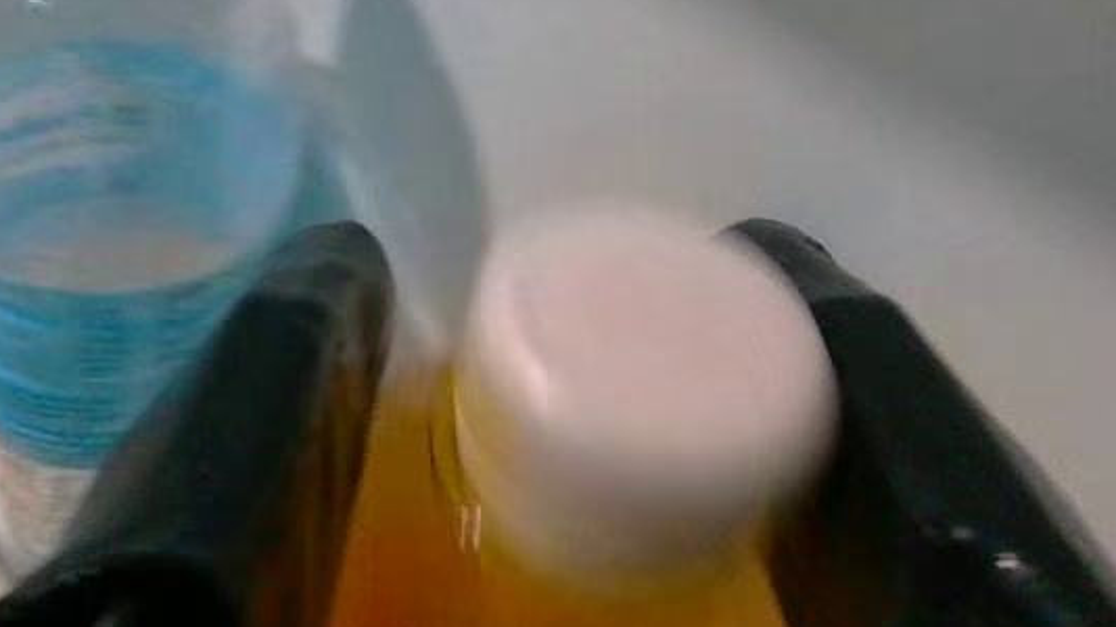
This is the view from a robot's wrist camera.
the white cap distance from viewpoint = 63 millimetres
sensor-to-orange juice bottle distance = 68 millimetres
distance the orange juice bottle at x=552, y=565 to the white cap at x=644, y=402 = 17 millimetres
